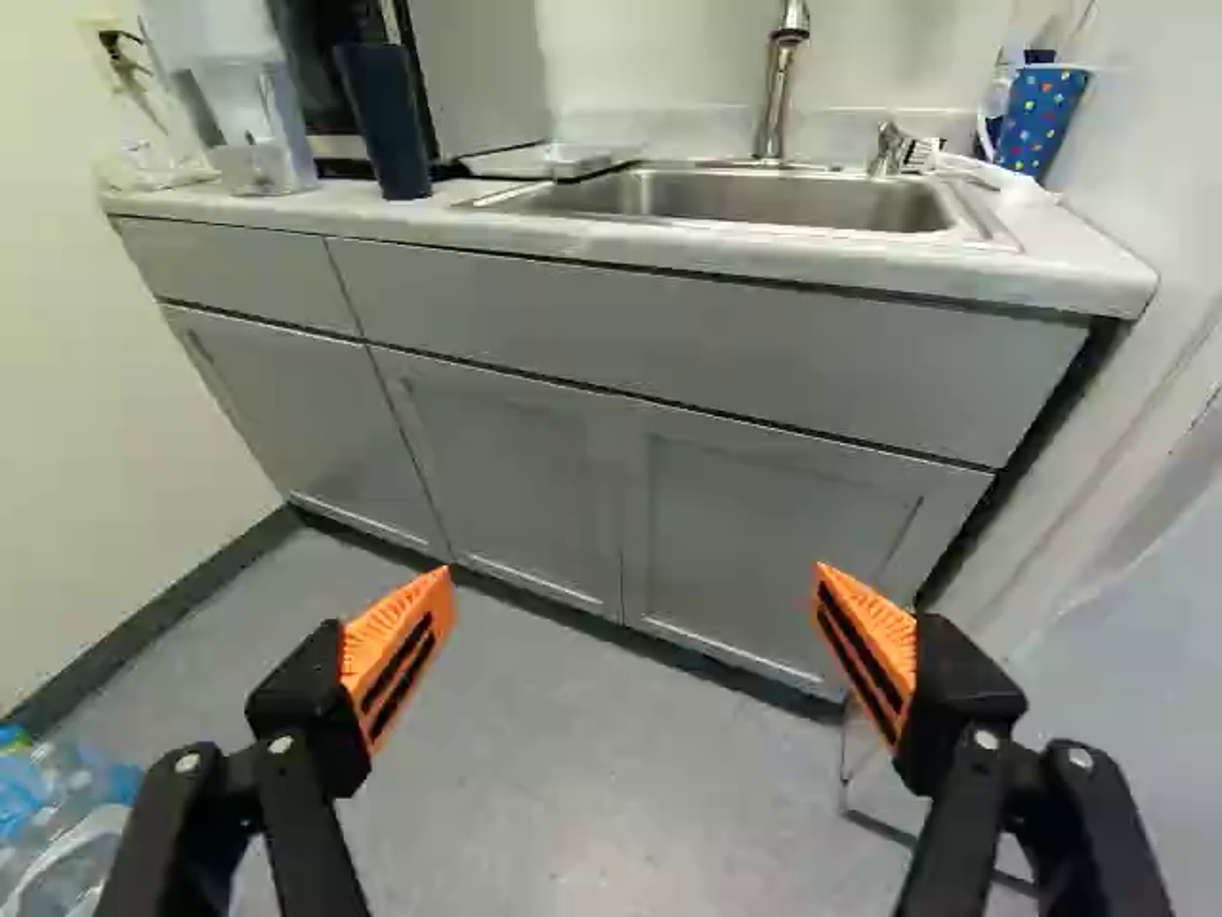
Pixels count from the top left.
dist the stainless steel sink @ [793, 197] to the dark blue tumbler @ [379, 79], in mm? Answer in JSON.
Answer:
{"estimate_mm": 639}
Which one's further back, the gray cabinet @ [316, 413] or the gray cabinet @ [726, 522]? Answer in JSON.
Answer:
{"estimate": "gray cabinet @ [316, 413]"}
